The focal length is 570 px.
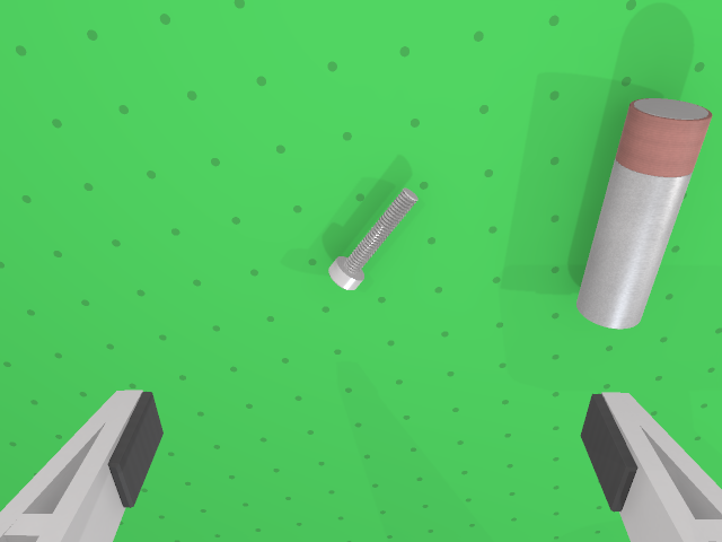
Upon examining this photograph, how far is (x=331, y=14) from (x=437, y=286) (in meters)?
0.10

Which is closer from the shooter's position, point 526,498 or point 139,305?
point 139,305

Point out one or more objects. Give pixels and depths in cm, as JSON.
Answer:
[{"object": "battery", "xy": [641, 208], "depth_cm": 16.3}, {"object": "bolt", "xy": [352, 264], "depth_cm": 18.4}]

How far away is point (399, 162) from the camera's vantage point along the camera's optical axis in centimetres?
17.4

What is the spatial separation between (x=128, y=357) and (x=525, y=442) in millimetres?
168

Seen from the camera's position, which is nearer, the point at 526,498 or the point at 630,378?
the point at 630,378

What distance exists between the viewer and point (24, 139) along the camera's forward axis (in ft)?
0.55

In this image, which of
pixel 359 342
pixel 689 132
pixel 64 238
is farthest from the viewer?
pixel 359 342

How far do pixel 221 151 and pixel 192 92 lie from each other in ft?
0.06

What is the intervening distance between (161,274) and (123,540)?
161mm

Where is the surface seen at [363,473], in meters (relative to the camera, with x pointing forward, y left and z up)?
(0.254, -0.001, -0.091)

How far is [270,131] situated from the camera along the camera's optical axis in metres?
0.17

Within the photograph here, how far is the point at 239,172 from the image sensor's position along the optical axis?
175 mm

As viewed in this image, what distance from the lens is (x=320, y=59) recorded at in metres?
0.16

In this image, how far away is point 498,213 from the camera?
0.18 metres

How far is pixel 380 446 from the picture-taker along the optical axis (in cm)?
24.5

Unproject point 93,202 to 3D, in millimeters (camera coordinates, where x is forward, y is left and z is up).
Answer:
(179, 85, 22)

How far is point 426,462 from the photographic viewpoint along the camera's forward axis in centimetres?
25.1
